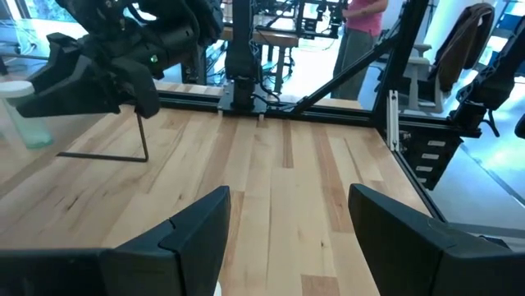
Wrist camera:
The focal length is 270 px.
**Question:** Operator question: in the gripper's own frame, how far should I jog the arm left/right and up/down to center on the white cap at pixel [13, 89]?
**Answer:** Go 23.7 centimeters to the left and 2.6 centimeters up.

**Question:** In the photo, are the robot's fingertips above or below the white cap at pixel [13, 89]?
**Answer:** The robot's fingertips appear below the white cap at pixel [13, 89] in the photo.

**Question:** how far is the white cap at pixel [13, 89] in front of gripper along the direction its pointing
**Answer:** About 14.4 centimeters along the axis.

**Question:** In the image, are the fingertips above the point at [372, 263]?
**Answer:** Yes.

